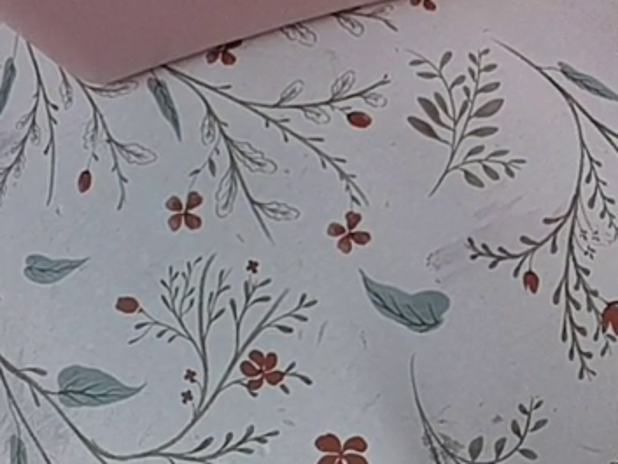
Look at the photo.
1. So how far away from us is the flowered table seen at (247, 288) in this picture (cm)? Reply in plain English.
From the look of it, the flowered table seen at (247, 288) is 18.4 centimeters from the camera.
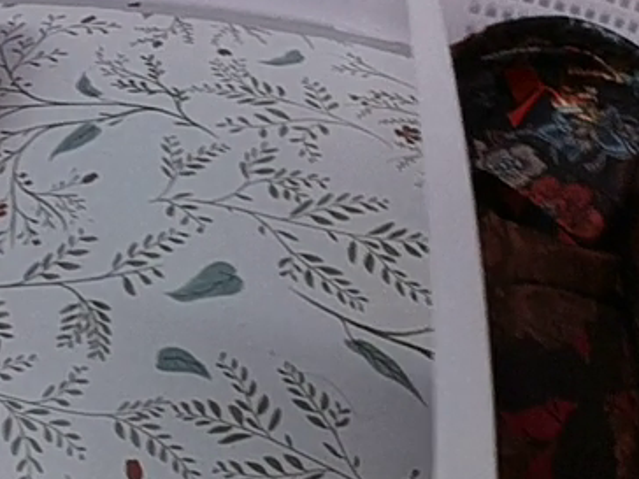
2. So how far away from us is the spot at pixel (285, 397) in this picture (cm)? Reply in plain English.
From the look of it, the spot at pixel (285, 397) is 22.6 centimeters from the camera.
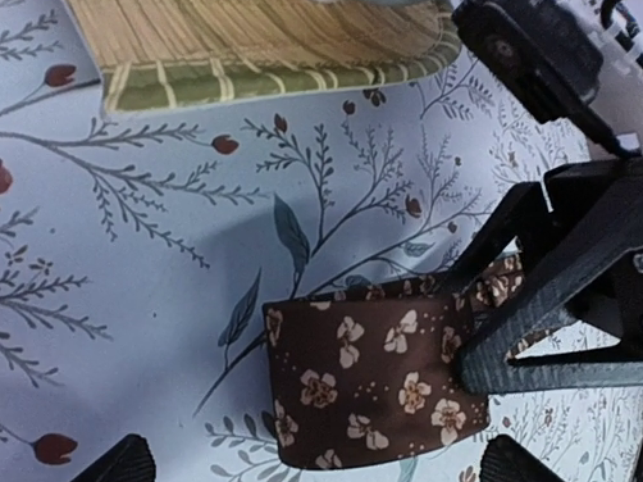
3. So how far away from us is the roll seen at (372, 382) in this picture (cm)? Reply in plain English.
From the look of it, the roll seen at (372, 382) is 11.2 centimeters from the camera.
